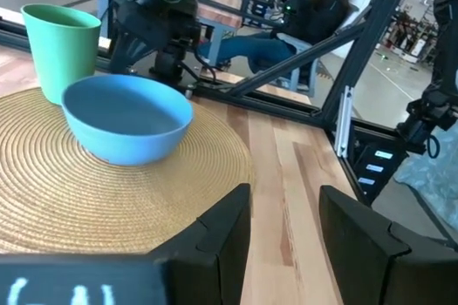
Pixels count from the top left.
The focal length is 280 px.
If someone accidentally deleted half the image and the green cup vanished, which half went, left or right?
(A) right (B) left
(B) left
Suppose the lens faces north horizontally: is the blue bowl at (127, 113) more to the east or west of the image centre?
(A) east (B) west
(B) west
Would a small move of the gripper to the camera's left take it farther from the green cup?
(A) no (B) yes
(A) no
